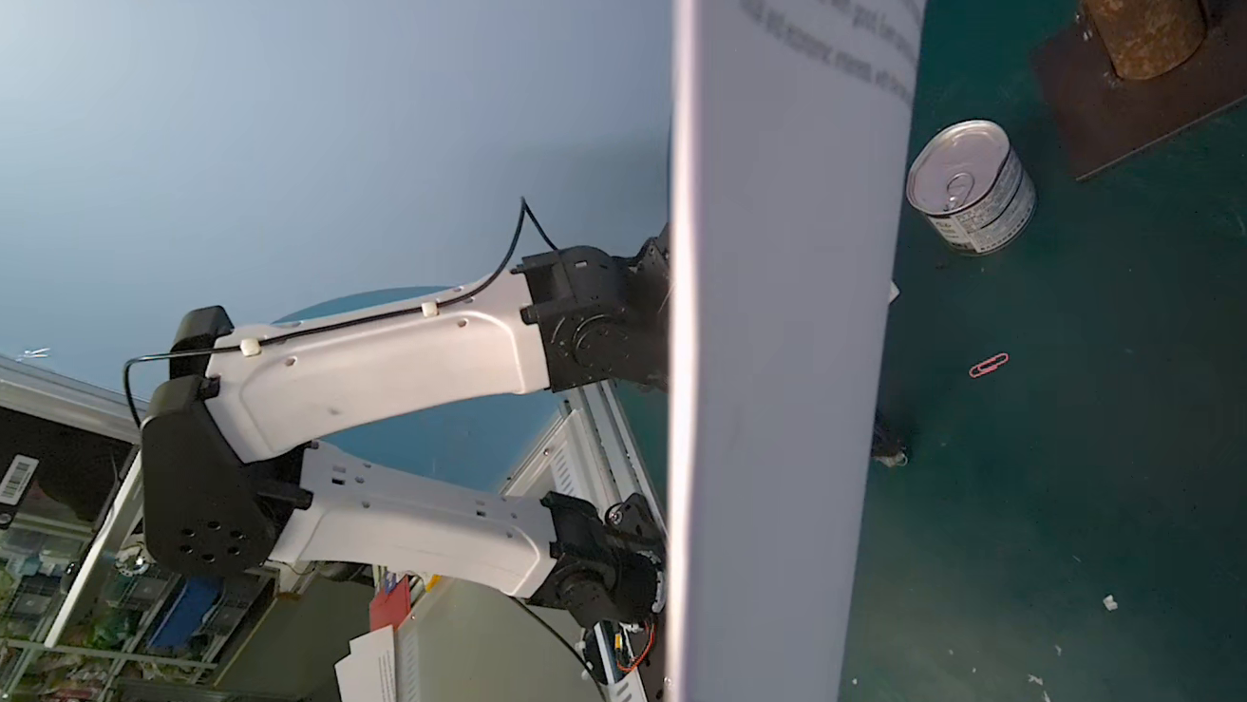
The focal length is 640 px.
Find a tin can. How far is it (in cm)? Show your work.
Position in the image: (969, 180)
Endpoints: (932, 140), (1019, 233)
Apparent size = √((1019 − 932)² + (233 − 140)²) = 127 px
Real size ≈ 9.6 cm
Distance = focal length × real size ÷ apparent size = 640 × 9.6 ÷ 127 = 48.4 cm
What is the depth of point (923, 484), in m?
0.48
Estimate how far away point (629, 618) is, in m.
0.60
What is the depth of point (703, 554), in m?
0.08
